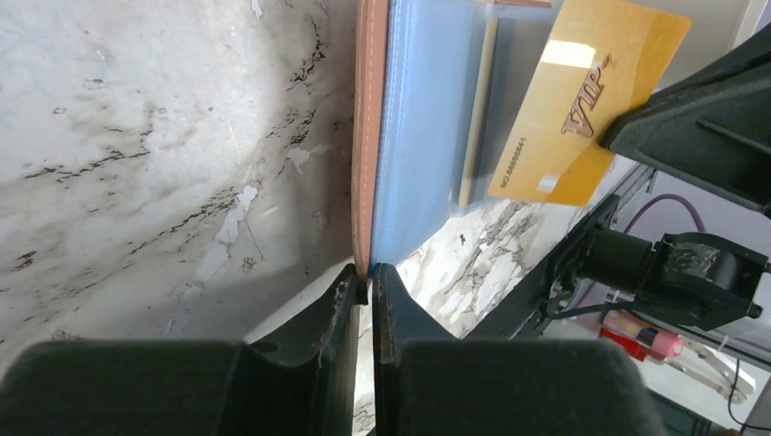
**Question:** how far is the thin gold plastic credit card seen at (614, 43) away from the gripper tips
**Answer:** 12.8 centimetres.

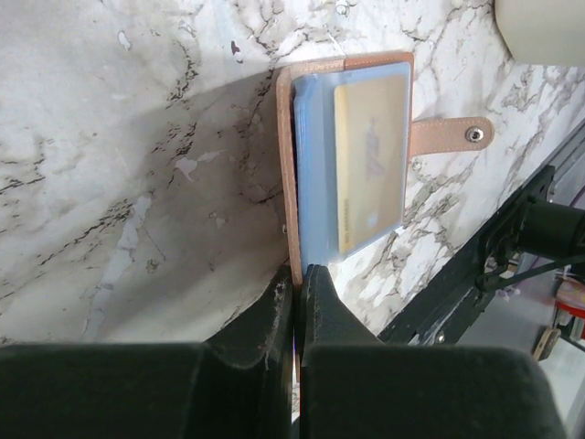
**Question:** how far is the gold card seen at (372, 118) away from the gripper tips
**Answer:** 9.2 centimetres.

